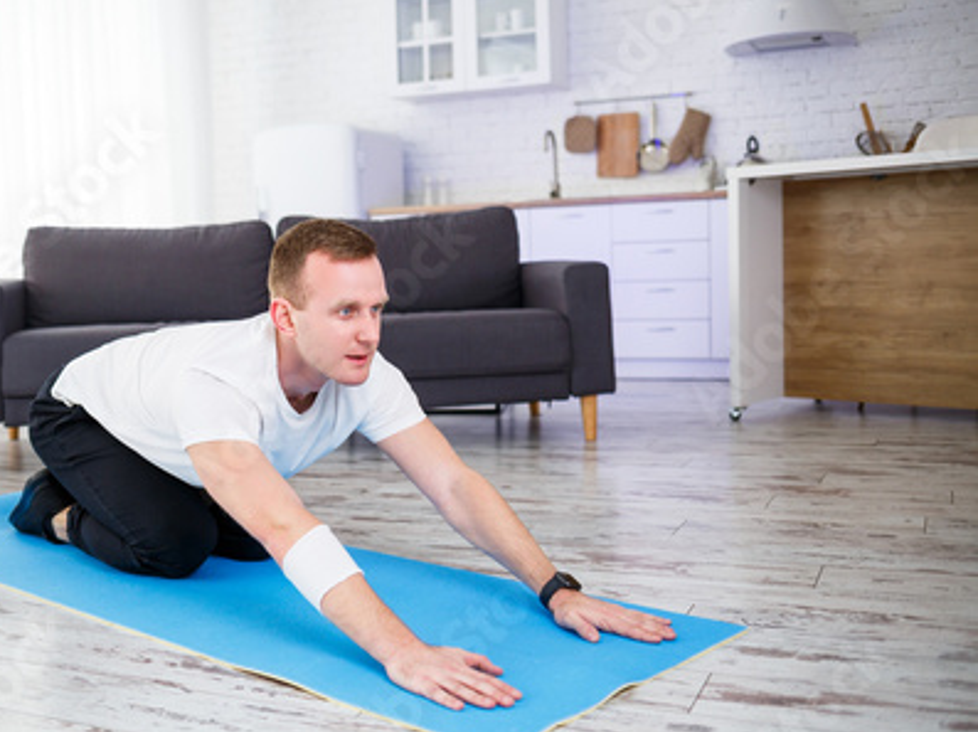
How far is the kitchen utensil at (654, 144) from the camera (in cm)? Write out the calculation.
Edges: (652, 101), (657, 173)
Real size ≈ 36.8 cm
Apparent size = √((657 - 652)² + (173 - 101)²) = 72 px
Focal length ≈ 1150 px
Distance = focal length × real size / apparent size = 1150 × 36.8 / 72 = 587.8 cm
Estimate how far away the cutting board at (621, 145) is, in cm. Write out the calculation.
Edges: (618, 112), (618, 178)
Real size ≈ 34.5 cm
Apparent size = 178 - 112 = 66 px
Distance = focal length × real size / apparent size = 1150 × 34.5 / 66 = 601.1 cm
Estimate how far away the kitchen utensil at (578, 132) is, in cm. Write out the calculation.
Edges: (580, 114), (580, 154)
Real size ≈ 20.9 cm
Apparent size = 154 - 114 = 40 px
Distance = focal length × real size / apparent size = 1150 × 20.9 / 40 = 600.9 cm
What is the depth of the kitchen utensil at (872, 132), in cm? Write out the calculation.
Edges: (865, 102), (881, 154)
Real size ≈ 25.5 cm
Apparent size = √((881 - 865)² + (154 - 102)²) = 54 px
Distance = focal length × real size / apparent size = 1150 × 25.5 / 54 = 543.1 cm
